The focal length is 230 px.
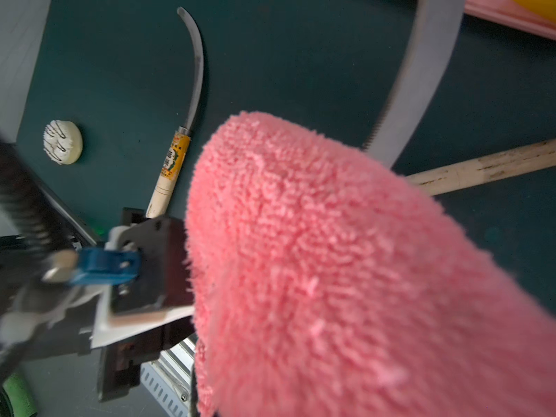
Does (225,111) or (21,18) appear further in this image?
(21,18)

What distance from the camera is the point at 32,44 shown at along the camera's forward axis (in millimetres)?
424

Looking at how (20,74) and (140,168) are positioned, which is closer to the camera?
(140,168)

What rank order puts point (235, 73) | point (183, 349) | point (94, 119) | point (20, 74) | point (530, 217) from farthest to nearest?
point (20, 74) → point (94, 119) → point (183, 349) → point (235, 73) → point (530, 217)

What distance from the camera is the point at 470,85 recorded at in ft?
0.761

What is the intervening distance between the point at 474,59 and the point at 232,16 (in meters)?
0.279

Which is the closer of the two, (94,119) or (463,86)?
(463,86)

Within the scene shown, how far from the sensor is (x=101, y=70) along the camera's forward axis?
383 mm

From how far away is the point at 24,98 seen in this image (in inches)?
17.81

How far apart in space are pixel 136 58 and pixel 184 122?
13.6cm

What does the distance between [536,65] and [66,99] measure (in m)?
0.659

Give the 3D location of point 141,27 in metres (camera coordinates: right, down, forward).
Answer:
(-0.214, -0.263, 0.352)

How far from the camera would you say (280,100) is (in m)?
0.291

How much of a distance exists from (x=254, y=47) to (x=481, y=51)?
24.1 centimetres

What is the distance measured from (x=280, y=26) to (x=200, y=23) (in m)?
0.120

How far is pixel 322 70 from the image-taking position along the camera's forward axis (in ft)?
0.897

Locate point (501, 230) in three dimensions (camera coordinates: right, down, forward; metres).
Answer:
(0.214, 0.019, 0.233)

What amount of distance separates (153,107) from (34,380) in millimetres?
610

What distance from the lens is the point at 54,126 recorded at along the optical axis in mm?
384

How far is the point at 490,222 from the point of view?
0.235m

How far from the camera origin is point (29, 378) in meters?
0.497

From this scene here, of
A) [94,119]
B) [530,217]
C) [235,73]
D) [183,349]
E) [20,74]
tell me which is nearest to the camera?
[530,217]

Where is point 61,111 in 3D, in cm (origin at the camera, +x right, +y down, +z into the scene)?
(-40.8, -17.0, 42.1)
